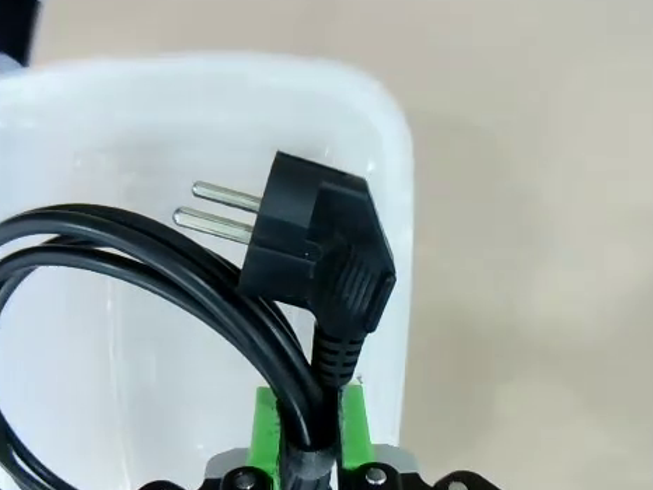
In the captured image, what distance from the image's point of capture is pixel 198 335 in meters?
0.305

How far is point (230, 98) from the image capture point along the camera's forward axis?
210 mm

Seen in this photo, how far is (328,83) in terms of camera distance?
18.5 centimetres

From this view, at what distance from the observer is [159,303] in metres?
0.301

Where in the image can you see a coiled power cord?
(224, 319)

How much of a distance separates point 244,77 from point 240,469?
0.466 feet

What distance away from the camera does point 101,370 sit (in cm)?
30.4

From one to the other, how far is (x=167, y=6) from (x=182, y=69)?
0.143m

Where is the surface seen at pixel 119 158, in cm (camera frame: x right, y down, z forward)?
(-12.4, -5.4, 28.8)

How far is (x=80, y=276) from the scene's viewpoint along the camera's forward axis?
11.61 inches

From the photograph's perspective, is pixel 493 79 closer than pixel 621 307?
Yes

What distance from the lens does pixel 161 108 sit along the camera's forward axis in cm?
23.2

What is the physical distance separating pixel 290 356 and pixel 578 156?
0.883 ft

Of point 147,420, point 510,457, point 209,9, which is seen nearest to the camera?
point 209,9

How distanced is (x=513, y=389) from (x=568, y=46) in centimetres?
23.8

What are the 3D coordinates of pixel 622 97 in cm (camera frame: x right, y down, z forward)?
(20.6, -10.6, 30.3)

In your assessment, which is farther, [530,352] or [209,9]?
[530,352]

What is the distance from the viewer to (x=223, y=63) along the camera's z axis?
183mm
